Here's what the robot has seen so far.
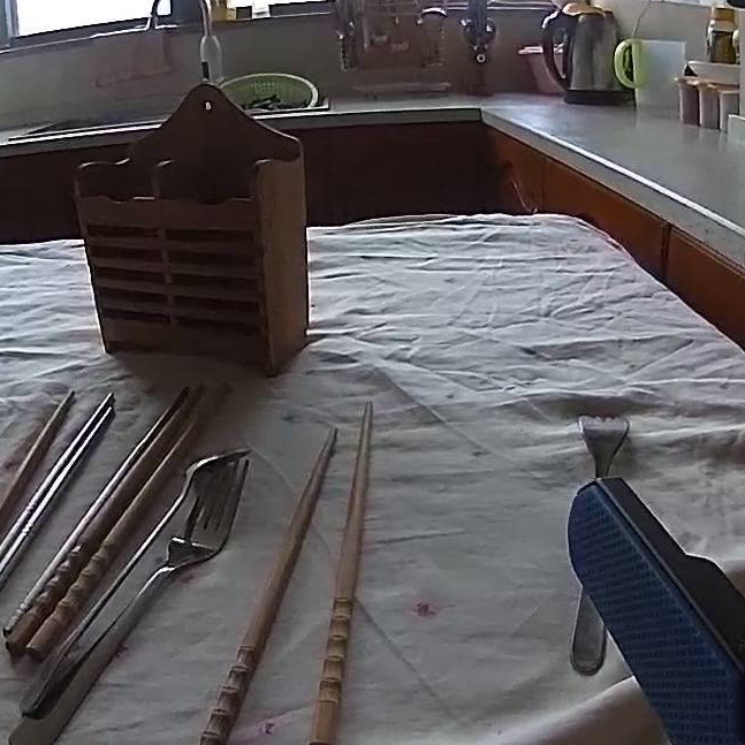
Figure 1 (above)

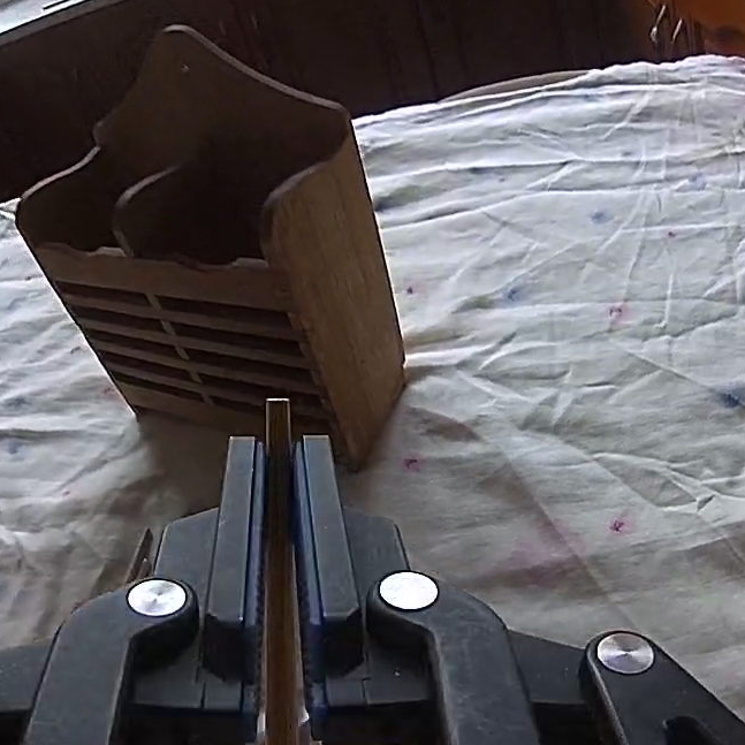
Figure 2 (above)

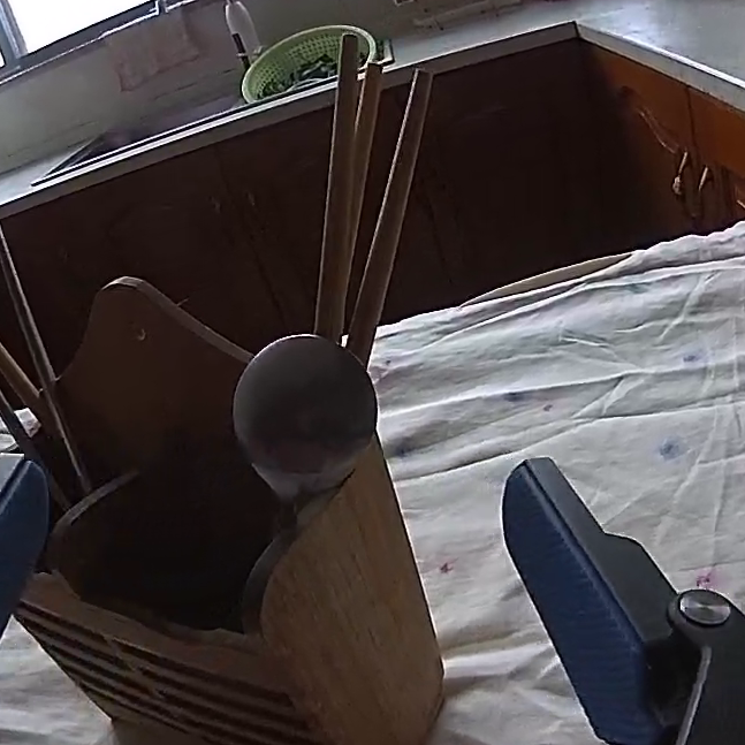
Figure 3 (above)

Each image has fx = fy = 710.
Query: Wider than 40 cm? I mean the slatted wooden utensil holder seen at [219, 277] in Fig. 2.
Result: No.
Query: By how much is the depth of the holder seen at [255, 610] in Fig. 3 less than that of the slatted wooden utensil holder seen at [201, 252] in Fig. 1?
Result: 30.8 cm.
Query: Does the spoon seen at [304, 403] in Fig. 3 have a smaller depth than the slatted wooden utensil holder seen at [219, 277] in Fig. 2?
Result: Yes.
